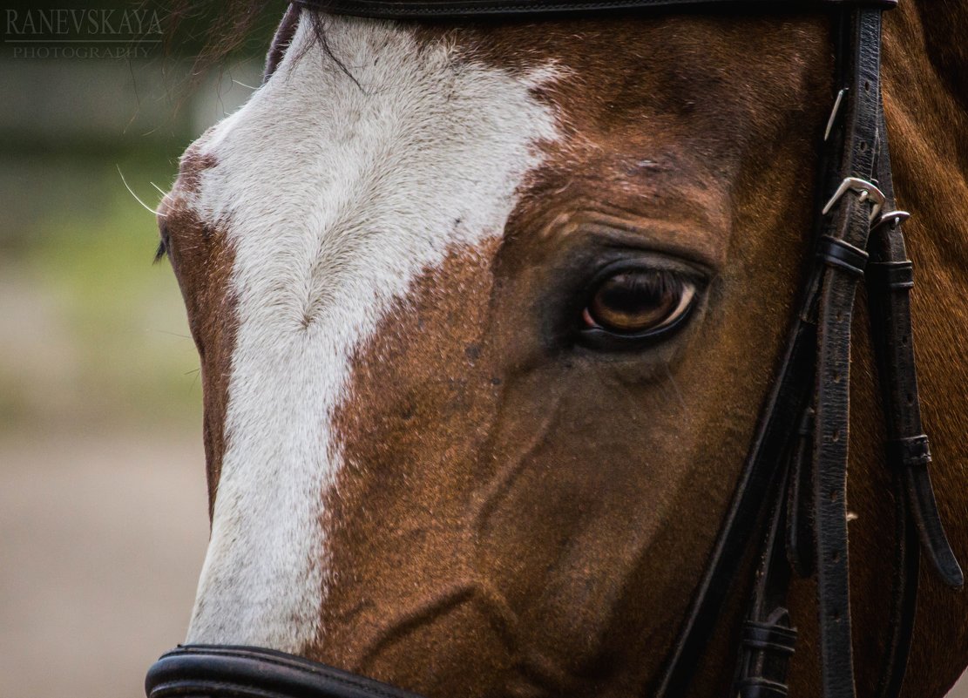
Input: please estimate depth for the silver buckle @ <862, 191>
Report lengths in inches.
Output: 22.1
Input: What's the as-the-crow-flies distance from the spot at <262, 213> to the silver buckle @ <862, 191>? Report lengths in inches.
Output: 9.1
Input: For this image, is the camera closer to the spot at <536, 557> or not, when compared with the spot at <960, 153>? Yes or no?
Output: yes
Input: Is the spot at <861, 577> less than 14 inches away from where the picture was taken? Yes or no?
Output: no
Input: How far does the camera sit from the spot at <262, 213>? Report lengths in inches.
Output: 22.7
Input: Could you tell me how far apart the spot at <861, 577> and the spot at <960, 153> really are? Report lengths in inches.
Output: 7.5
